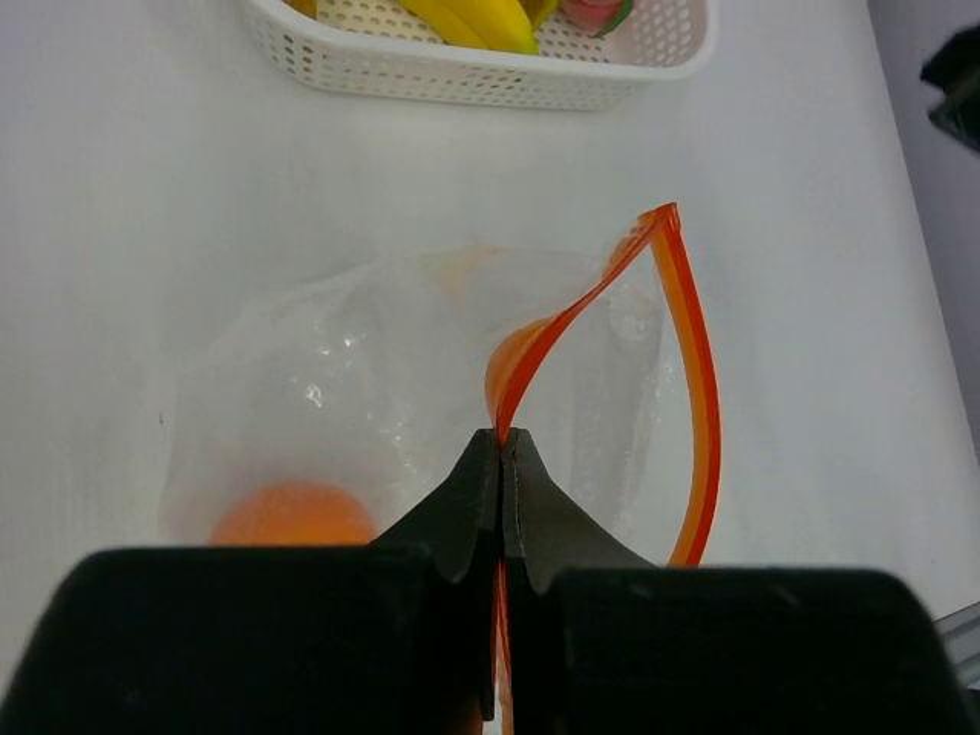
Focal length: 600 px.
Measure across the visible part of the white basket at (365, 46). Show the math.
True span ≈ 30.7 cm
Opposite edges: (267, 55), (709, 55)
Span in pixels = 709 - 267 = 442 px
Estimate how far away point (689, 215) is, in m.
0.516
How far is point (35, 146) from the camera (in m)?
0.330
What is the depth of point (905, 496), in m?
0.570
